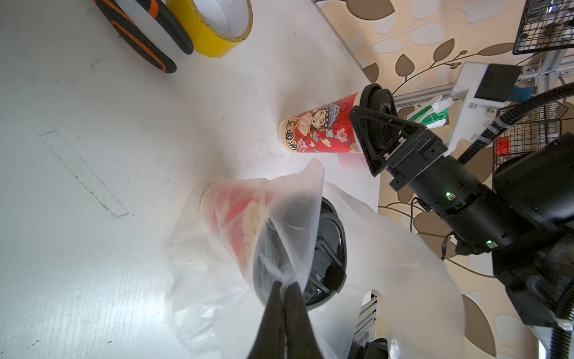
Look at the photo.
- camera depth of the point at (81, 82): 0.184m.
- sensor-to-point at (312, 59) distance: 0.440m.
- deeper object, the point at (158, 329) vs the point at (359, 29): The point at (359, 29).
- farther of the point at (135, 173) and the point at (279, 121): The point at (279, 121).
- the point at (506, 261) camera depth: 0.220m.
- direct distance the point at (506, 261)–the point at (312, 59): 0.439m.
